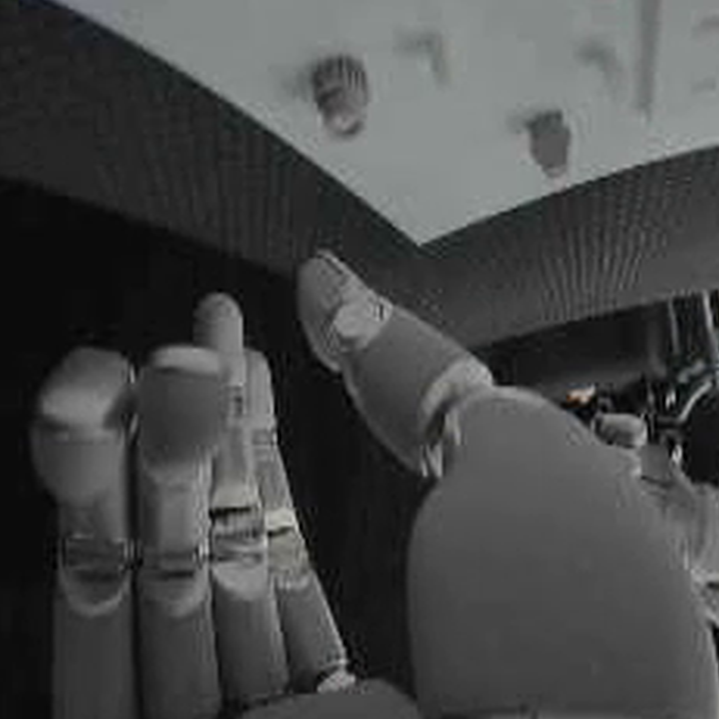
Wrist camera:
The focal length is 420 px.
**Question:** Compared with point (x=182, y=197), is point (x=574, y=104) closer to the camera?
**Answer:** yes

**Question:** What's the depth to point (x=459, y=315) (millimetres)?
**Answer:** approx. 542 mm

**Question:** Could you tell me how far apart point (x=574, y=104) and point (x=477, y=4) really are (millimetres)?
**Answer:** approx. 80 mm

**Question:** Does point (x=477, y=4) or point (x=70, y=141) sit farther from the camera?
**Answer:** point (x=70, y=141)

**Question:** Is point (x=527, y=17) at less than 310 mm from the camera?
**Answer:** yes

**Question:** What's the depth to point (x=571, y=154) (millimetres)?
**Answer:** approx. 225 mm

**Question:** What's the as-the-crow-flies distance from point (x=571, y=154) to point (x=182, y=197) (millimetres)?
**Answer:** approx. 223 mm

